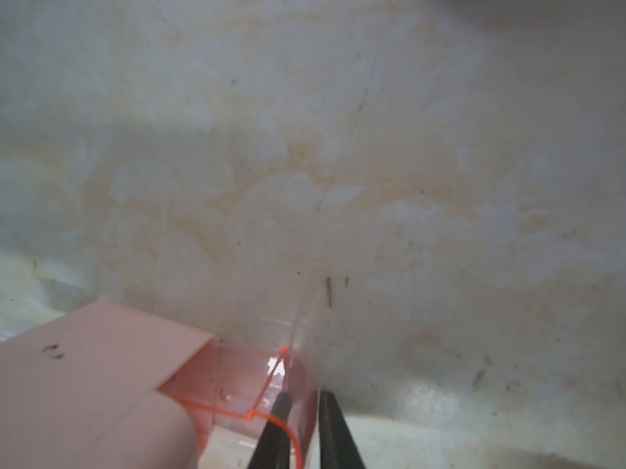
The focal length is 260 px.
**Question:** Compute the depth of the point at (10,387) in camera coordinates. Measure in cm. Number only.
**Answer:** 6.5

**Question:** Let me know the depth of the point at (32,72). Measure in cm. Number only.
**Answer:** 9.6

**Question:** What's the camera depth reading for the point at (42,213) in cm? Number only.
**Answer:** 11.0

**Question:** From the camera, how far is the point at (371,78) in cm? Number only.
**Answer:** 7.1

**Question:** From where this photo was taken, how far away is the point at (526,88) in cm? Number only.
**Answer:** 6.4

